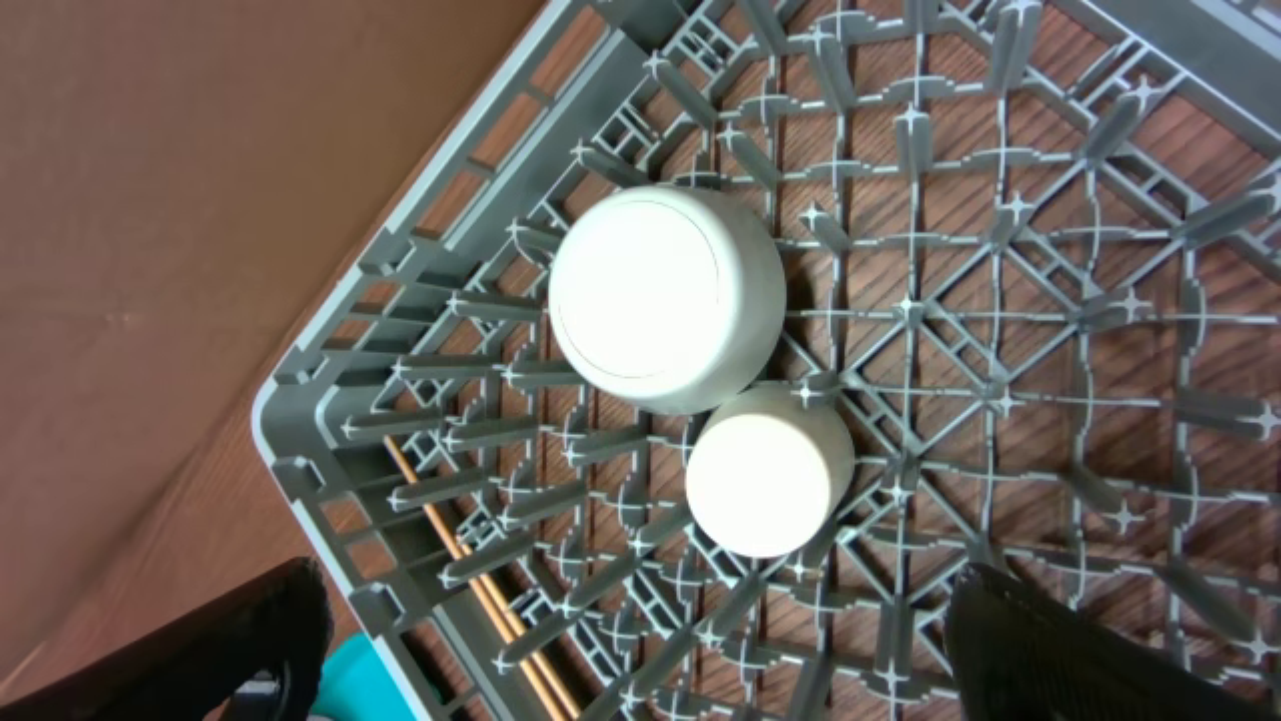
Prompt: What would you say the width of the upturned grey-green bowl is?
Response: 113 millimetres

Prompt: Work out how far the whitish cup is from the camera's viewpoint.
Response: 256 millimetres

